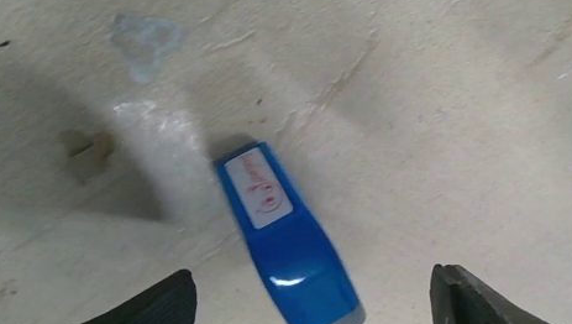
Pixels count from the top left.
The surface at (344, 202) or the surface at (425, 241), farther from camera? the surface at (425, 241)
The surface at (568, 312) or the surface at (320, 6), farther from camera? the surface at (568, 312)
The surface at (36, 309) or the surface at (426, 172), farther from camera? the surface at (426, 172)
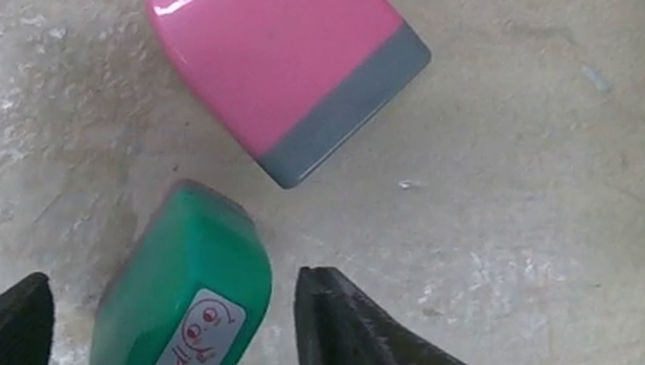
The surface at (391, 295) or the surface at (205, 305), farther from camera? the surface at (391, 295)
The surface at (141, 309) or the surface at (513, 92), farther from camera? the surface at (513, 92)
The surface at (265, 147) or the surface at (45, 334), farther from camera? the surface at (265, 147)
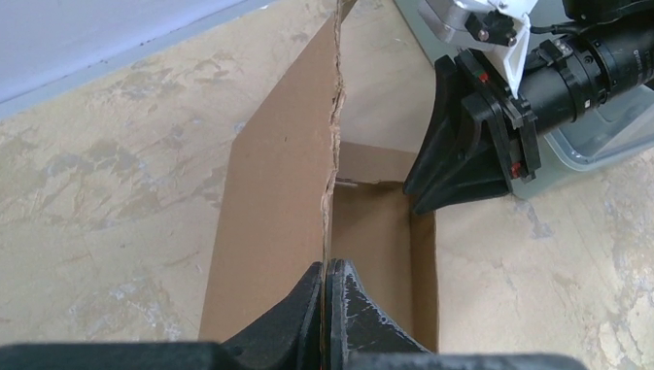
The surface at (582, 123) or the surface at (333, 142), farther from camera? the surface at (582, 123)
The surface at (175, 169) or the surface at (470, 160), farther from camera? the surface at (175, 169)
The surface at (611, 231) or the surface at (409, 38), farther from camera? the surface at (409, 38)
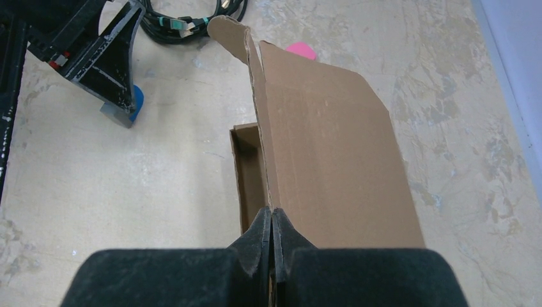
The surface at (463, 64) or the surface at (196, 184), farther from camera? the surface at (463, 64)
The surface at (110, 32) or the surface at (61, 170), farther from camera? the surface at (61, 170)
